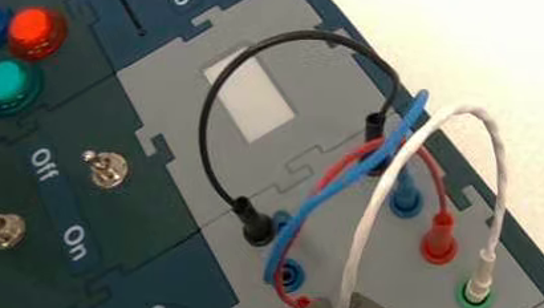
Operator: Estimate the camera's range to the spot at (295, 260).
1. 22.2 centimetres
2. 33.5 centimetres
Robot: 1. 22.2 centimetres
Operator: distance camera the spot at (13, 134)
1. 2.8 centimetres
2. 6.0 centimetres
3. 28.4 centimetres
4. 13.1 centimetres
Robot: 3. 28.4 centimetres
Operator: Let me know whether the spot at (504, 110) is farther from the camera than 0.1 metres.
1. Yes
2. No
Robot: 1. Yes
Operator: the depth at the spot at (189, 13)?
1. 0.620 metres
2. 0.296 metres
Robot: 2. 0.296 metres
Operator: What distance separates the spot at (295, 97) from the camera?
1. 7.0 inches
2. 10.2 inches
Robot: 2. 10.2 inches
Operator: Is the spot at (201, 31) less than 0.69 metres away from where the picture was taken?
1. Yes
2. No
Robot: 1. Yes
